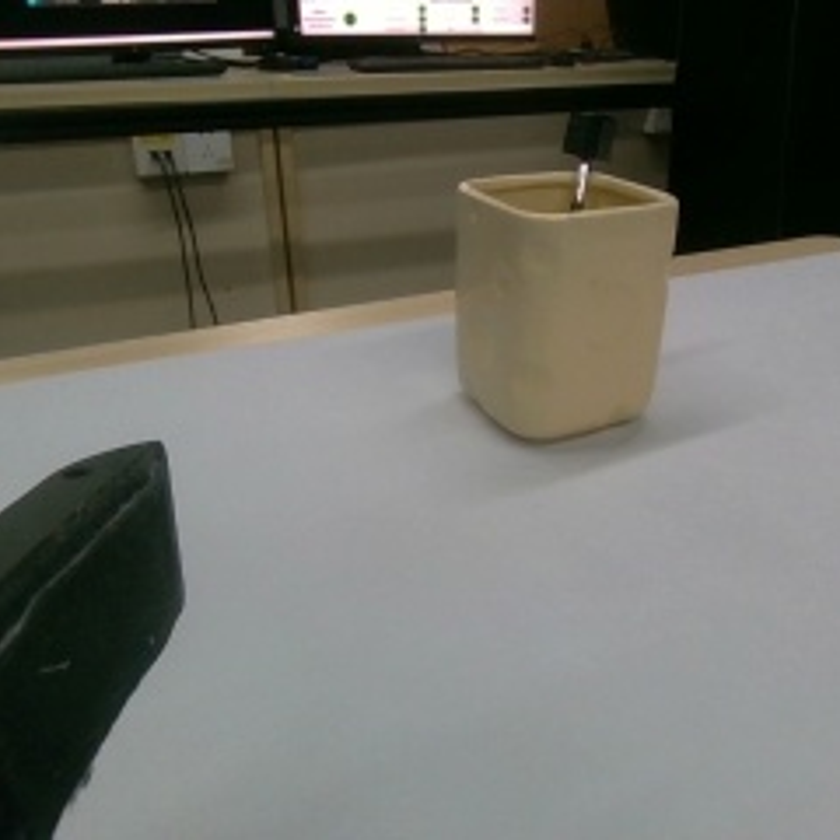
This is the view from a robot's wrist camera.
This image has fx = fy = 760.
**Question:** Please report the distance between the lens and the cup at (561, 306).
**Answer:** 32 centimetres from the camera.

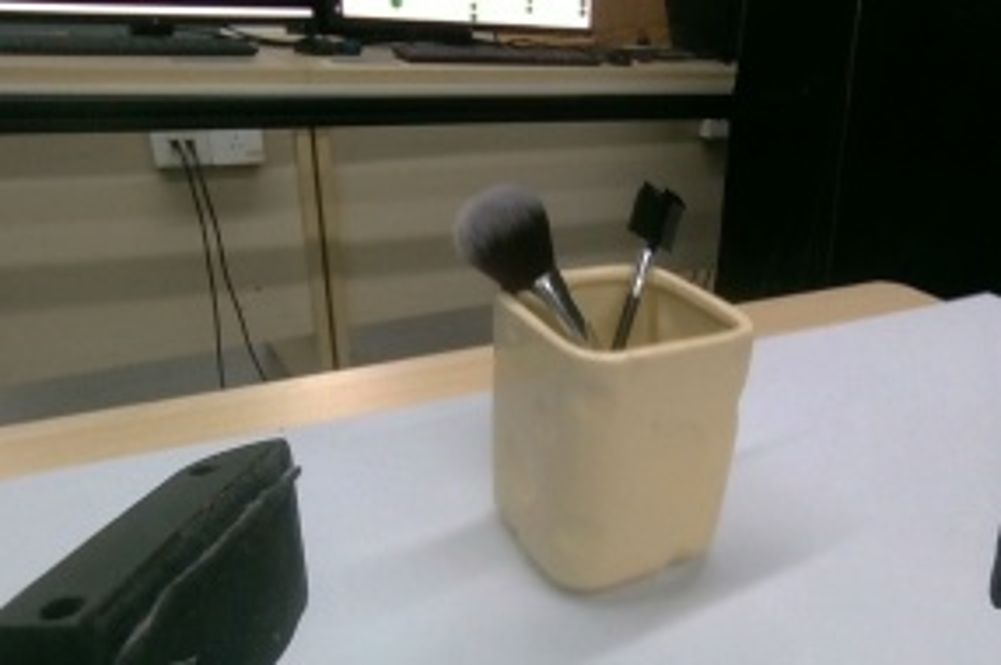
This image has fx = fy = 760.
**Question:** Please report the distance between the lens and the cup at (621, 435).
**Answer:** 27 centimetres from the camera.

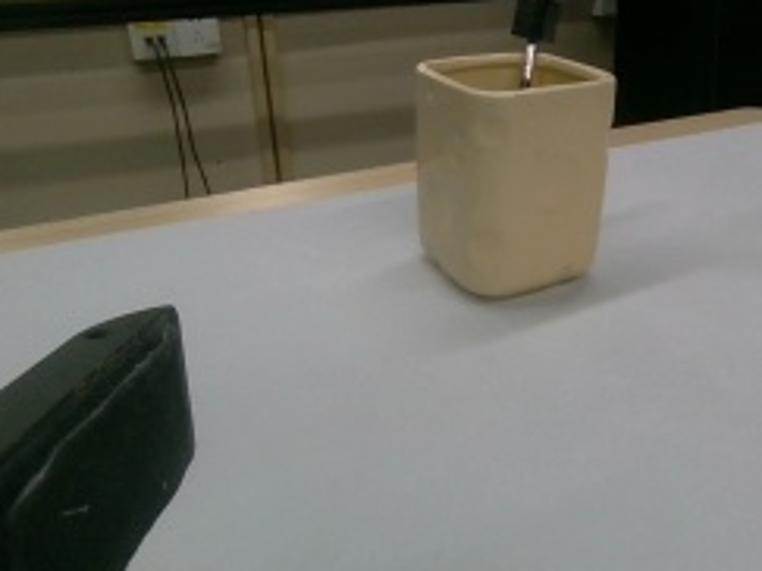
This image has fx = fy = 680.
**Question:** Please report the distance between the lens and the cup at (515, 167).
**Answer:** 32 centimetres from the camera.

